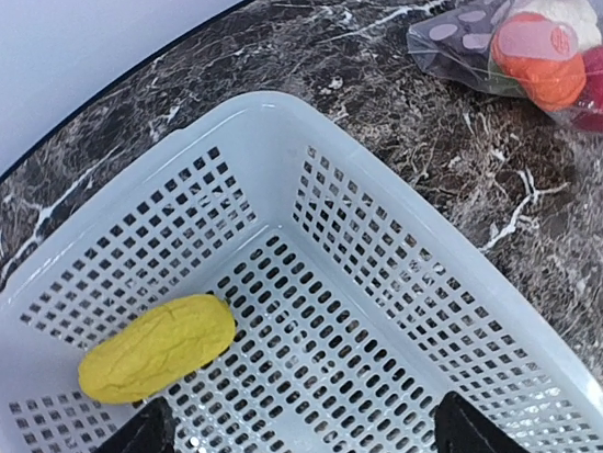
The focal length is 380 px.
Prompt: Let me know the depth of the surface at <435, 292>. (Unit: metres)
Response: about 0.182 metres

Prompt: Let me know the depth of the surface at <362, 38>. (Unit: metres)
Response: about 0.358 metres

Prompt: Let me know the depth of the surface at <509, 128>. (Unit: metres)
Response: about 0.312 metres

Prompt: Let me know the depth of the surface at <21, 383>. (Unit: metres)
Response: about 0.176 metres

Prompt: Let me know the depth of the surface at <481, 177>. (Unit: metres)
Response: about 0.295 metres

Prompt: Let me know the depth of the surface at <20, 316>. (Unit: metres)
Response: about 0.176 metres

